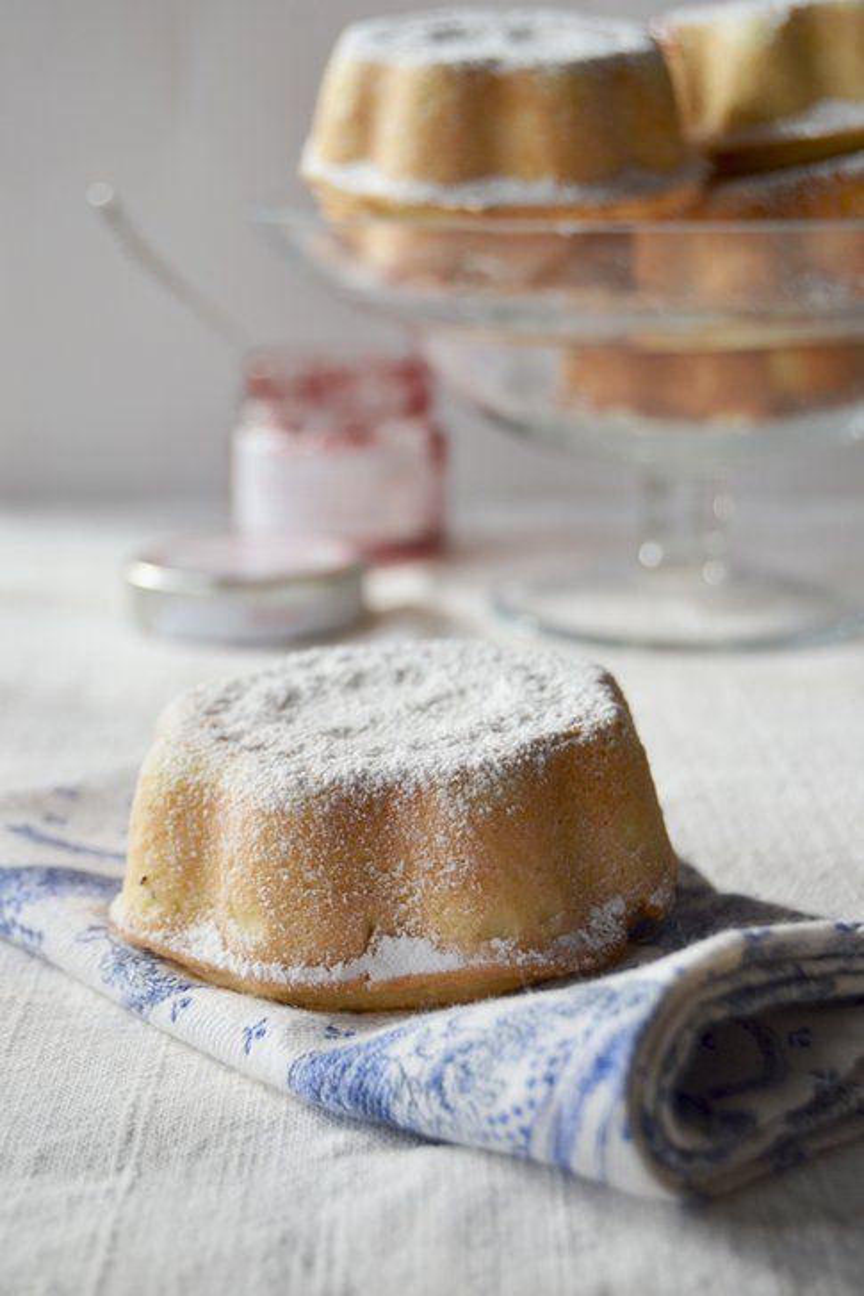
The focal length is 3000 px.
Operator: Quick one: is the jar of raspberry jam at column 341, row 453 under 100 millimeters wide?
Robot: Yes.
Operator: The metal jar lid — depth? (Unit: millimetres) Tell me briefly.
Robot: Somewhere near 860 millimeters.
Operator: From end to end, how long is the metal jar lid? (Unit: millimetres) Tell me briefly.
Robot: I make the metal jar lid about 68 millimeters.
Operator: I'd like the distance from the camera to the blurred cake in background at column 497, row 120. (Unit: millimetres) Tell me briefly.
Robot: That's 802 millimeters.
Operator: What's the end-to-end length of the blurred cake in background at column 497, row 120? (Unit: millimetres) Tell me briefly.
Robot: around 98 millimeters
